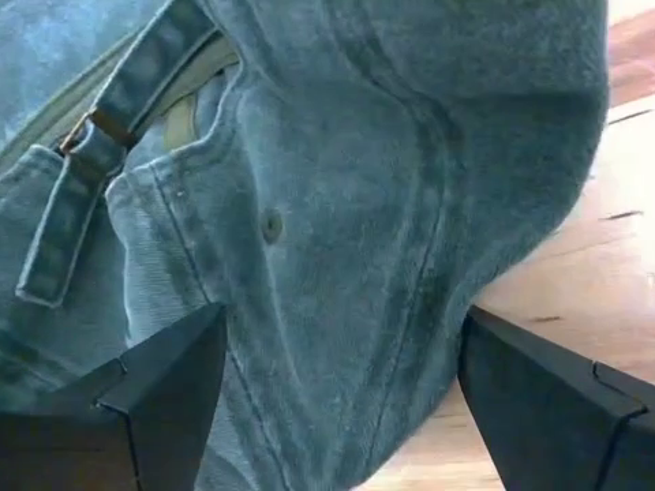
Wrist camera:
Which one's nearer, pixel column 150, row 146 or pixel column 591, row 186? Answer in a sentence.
Between pixel column 150, row 146 and pixel column 591, row 186, the one closer to the camera is pixel column 591, row 186.
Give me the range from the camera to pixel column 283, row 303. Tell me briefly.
Pixel column 283, row 303 is at a depth of 11.4 centimeters.
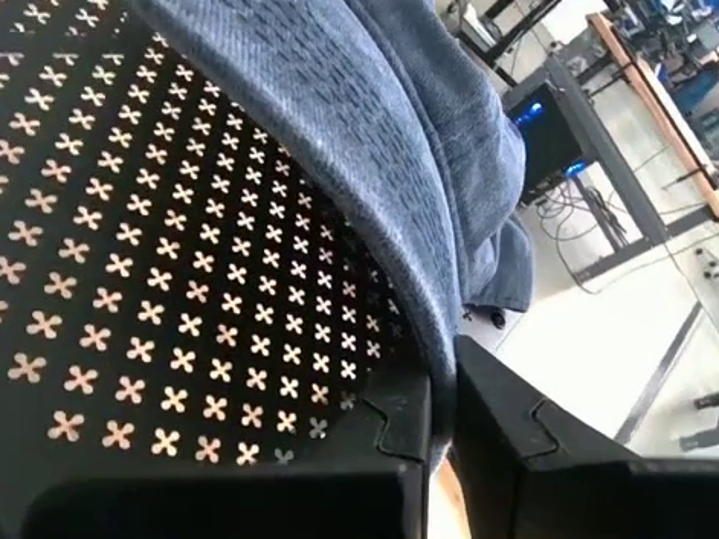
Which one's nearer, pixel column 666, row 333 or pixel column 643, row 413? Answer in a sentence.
Between pixel column 666, row 333 and pixel column 643, row 413, the one closer to the camera is pixel column 643, row 413.
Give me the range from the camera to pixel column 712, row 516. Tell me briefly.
Pixel column 712, row 516 is at a depth of 3.4 centimeters.
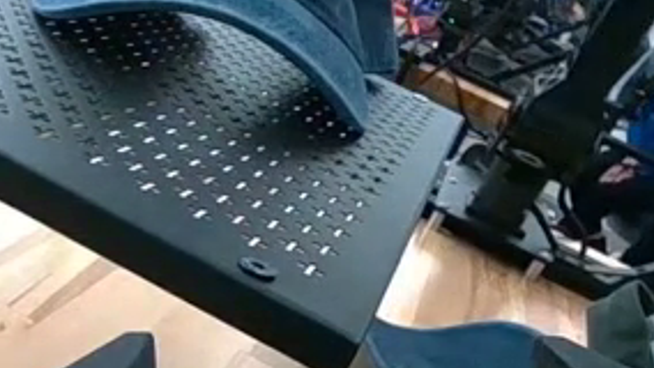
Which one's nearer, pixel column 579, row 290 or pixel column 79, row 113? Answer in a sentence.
Between pixel column 579, row 290 and pixel column 79, row 113, the one closer to the camera is pixel column 79, row 113.
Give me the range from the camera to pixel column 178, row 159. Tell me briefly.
Pixel column 178, row 159 is at a depth of 22.0 centimeters.
